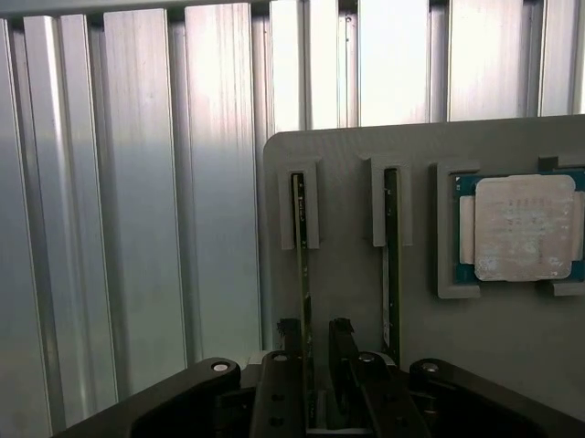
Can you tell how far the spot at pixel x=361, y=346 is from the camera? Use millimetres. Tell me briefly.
Somewhere near 166 millimetres.
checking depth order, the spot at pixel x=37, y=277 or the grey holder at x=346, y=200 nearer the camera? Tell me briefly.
The nearer one is the grey holder at x=346, y=200.
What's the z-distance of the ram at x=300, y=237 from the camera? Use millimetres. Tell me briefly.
141 millimetres from the camera.
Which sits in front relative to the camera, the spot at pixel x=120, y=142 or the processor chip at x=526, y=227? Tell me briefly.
It looks like the processor chip at x=526, y=227 is nearer.
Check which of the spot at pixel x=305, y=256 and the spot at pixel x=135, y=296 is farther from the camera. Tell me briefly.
Farther: the spot at pixel x=135, y=296
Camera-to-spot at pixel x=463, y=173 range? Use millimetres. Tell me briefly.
I'd estimate 146 millimetres.
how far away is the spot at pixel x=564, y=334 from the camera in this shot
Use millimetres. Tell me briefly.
The spot at pixel x=564, y=334 sits about 159 millimetres away.
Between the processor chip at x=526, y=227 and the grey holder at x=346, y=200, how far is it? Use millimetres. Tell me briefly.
72 millimetres or so.
